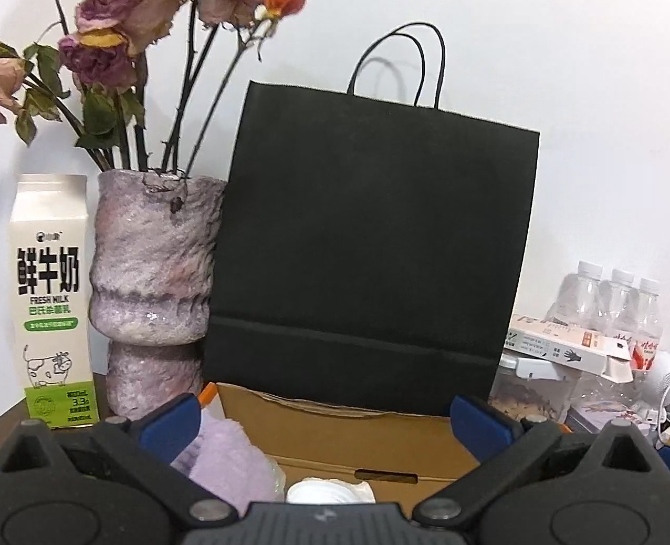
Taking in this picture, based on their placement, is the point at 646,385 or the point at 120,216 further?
the point at 646,385

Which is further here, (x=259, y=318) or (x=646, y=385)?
(x=646, y=385)

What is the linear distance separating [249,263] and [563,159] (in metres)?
0.386

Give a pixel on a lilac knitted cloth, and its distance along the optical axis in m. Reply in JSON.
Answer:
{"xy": [229, 453], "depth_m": 0.171}

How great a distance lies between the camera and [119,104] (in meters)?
0.257

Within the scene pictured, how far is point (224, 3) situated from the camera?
8.50 inches

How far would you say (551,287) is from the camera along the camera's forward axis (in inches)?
17.05

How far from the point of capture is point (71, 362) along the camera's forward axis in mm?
285

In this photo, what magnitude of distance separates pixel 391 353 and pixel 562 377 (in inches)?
6.92

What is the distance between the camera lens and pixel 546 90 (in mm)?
395

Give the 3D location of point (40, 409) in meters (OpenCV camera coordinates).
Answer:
(-0.271, 0.121, 0.267)

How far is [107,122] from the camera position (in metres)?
0.284

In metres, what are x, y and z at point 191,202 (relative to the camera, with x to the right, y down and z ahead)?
(-0.116, -0.058, 0.302)

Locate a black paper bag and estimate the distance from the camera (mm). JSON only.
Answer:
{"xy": [370, 259], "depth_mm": 310}

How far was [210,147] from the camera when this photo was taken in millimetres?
402

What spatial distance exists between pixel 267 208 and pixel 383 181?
0.094 meters

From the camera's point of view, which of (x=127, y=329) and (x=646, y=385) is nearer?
(x=127, y=329)

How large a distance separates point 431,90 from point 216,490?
0.423 metres

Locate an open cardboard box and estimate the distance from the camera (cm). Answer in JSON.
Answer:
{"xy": [360, 443], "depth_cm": 31.5}

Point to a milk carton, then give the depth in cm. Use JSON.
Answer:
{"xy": [53, 301], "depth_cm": 26.8}

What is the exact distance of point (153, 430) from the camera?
9.9cm
